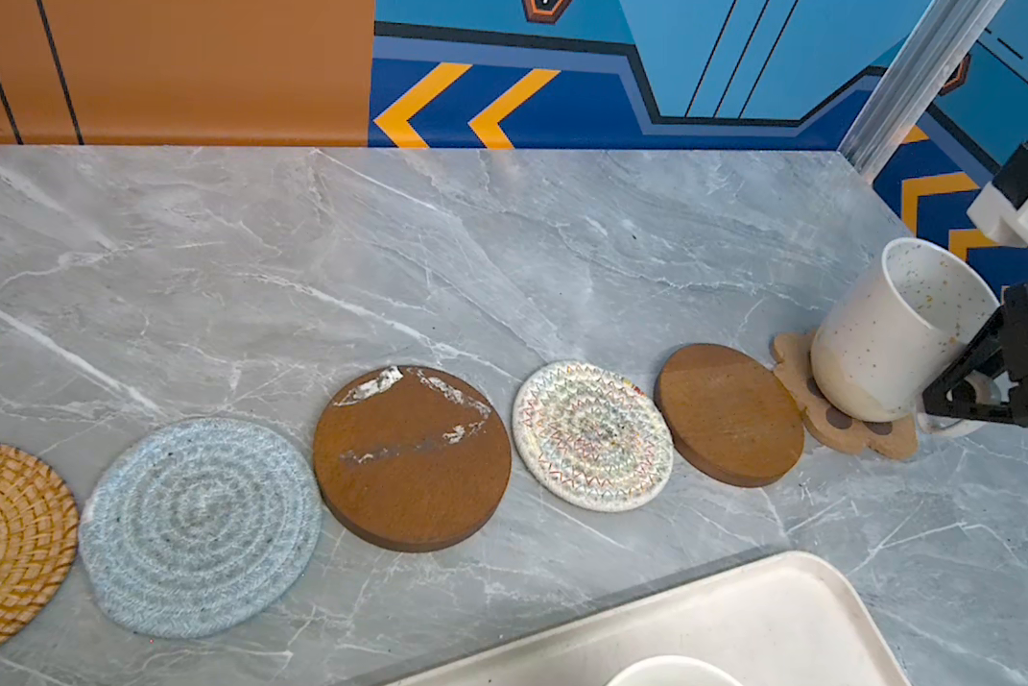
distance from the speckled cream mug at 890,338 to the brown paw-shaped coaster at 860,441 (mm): 89
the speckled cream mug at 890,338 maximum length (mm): 127
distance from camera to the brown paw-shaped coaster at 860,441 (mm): 476
